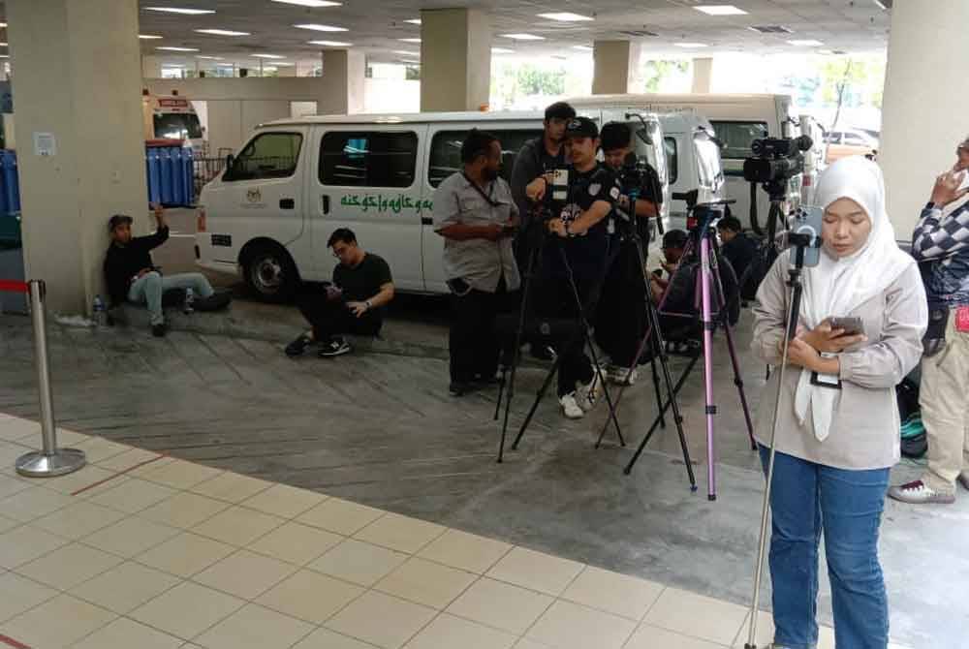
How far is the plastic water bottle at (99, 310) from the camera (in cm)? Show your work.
Edges: (100, 295), (100, 325)
Physical size ≈ 27.8 cm
Size in the image = 325 − 295 = 30 px
Focal length ≈ 890 px
Depth = focal length × physical size ÷ size in the image = 890 × 27.8 ÷ 30 = 824.7 cm
